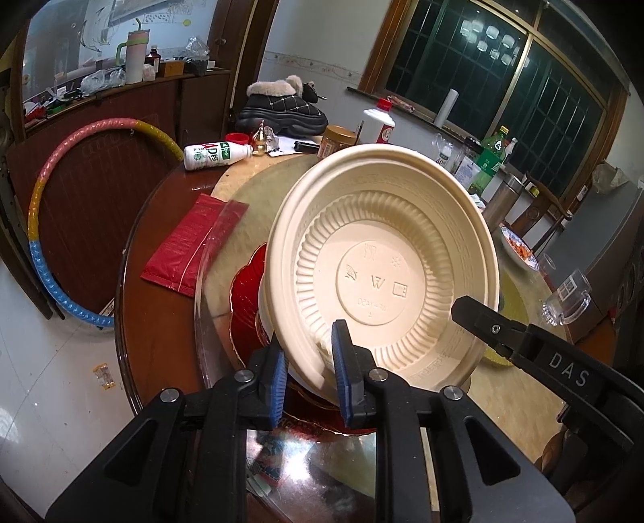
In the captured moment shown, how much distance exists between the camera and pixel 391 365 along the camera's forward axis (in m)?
0.141

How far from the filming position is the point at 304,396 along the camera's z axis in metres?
0.151

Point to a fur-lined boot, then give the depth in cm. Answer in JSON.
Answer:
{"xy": [282, 105], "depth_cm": 54.7}

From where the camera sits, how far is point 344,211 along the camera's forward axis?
0.503 ft

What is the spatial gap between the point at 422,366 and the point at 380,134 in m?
0.478

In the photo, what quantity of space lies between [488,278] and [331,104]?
1765 mm

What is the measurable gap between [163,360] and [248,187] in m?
0.296

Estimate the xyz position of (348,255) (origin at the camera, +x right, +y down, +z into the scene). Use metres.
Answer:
(0.024, -0.005, 0.155)

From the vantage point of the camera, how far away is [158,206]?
343 mm

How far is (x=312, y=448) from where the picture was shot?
0.181m

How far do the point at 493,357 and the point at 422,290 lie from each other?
27.6cm

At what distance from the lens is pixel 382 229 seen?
0.535 ft

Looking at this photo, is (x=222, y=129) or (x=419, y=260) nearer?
(x=419, y=260)

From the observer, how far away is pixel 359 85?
1.336m

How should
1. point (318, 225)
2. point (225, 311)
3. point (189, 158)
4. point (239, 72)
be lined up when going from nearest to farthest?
point (318, 225) → point (225, 311) → point (189, 158) → point (239, 72)

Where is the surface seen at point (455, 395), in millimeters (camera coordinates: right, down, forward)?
(47, 43, 62)

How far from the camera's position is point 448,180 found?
0.432ft

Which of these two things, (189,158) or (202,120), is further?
(202,120)
